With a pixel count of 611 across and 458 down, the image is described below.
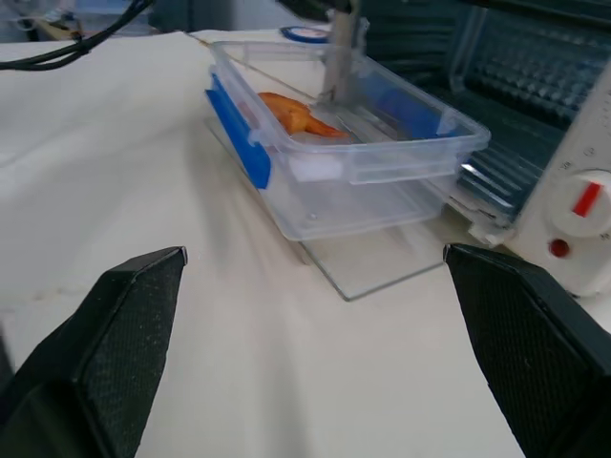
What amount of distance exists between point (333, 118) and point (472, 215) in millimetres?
180

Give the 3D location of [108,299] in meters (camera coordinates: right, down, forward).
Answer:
(-0.035, 0.013, 0.068)

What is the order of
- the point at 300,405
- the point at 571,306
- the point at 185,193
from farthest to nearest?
1. the point at 185,193
2. the point at 300,405
3. the point at 571,306

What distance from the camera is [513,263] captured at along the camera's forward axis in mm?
77

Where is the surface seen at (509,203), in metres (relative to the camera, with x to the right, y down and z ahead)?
(0.161, -0.017, 0.288)

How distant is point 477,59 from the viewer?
0.453m

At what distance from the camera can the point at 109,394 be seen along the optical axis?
61mm

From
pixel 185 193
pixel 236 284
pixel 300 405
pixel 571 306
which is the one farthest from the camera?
pixel 185 193

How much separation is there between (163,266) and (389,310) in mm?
173

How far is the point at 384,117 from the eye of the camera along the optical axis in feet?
1.205

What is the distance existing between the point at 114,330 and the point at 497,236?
260mm

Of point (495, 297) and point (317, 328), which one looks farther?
point (317, 328)

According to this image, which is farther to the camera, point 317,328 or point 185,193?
point 185,193

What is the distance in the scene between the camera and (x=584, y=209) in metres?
0.215

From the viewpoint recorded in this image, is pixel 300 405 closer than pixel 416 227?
Yes

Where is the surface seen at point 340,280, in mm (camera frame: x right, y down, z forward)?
(26, 35, 248)

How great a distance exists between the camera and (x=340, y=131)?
365 mm

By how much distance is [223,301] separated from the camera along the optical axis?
0.226m

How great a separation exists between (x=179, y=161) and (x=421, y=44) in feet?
1.022

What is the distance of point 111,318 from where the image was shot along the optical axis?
0.209 ft

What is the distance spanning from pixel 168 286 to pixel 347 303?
15.9 centimetres

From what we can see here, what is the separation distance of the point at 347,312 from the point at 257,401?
2.96 inches

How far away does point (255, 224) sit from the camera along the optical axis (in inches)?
11.23
